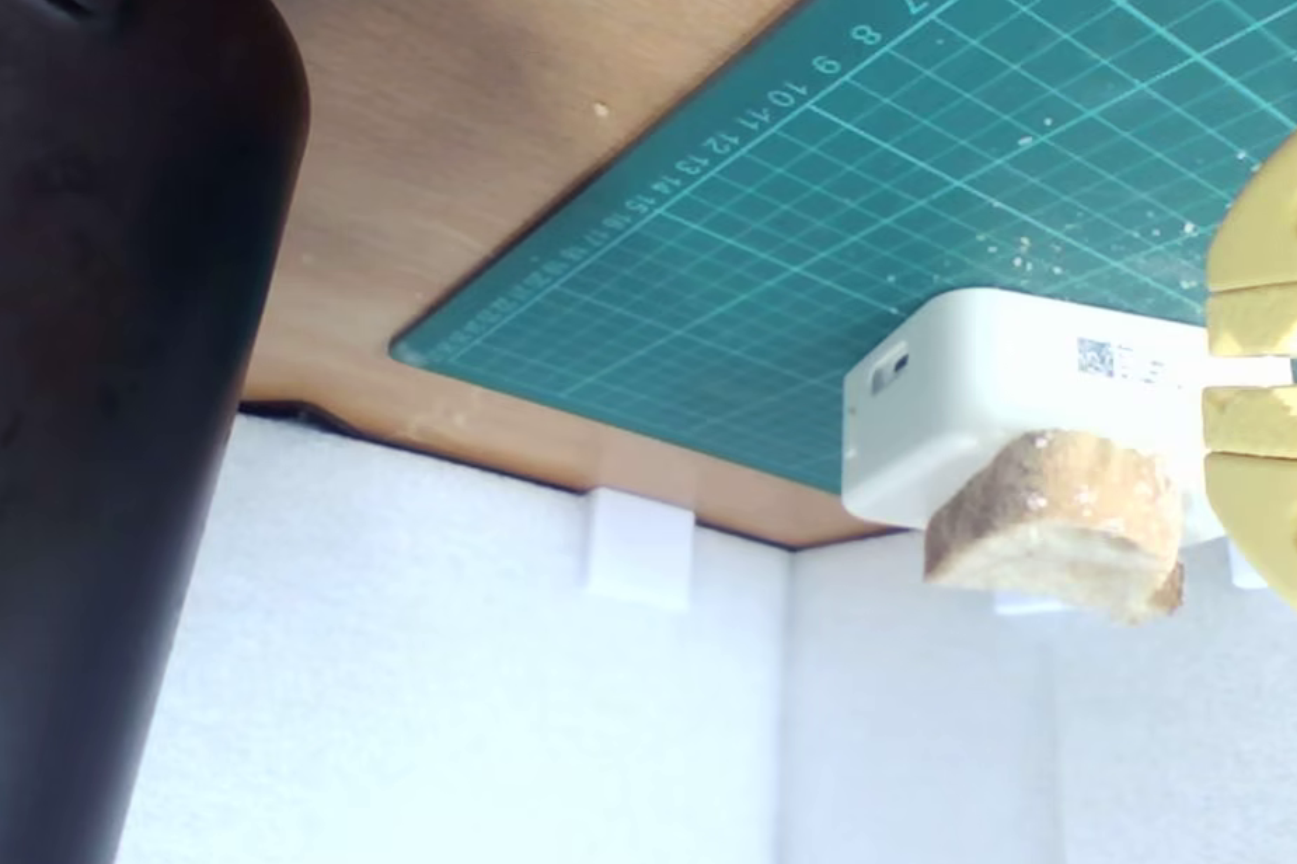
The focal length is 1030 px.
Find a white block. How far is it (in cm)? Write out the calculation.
Pixel: (640, 529)
Opposite edges: (634, 601), (641, 497)
Size in the image = √((641 − 634)² + (601 − 497)²) = 104 px
True size ≈ 6.4 cm
Depth = focal length × true size / size in the image = 1030 × 6.4 / 104 = 63.4 cm
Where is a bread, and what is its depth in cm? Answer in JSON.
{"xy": [1057, 526], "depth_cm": 32.4}
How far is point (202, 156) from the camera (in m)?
0.200
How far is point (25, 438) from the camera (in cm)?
16.6
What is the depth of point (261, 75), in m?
0.216
